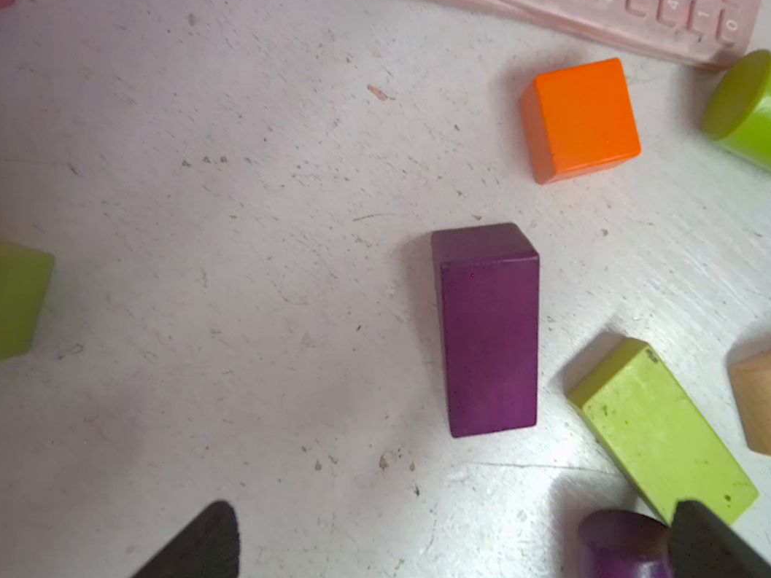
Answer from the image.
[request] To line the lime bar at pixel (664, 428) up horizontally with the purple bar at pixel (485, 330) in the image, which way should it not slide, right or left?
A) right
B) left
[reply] A)
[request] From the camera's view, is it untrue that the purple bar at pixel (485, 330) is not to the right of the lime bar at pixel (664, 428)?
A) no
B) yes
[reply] A)
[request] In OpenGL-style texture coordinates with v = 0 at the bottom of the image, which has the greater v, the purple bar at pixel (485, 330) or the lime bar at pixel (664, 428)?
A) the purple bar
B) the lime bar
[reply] A)
